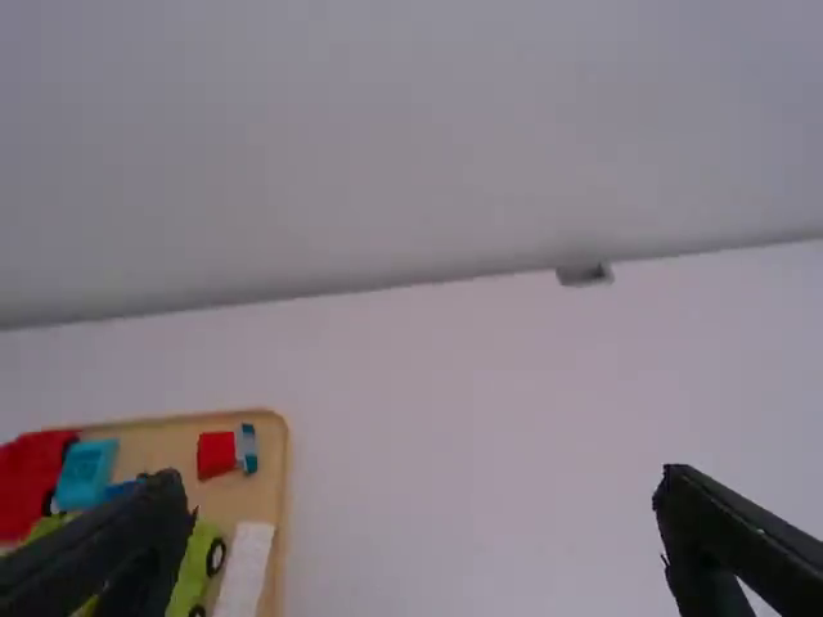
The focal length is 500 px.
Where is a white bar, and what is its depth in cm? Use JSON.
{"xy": [246, 568], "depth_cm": 39.5}
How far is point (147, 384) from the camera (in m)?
0.519
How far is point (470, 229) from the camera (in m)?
0.581
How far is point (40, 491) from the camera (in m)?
0.420
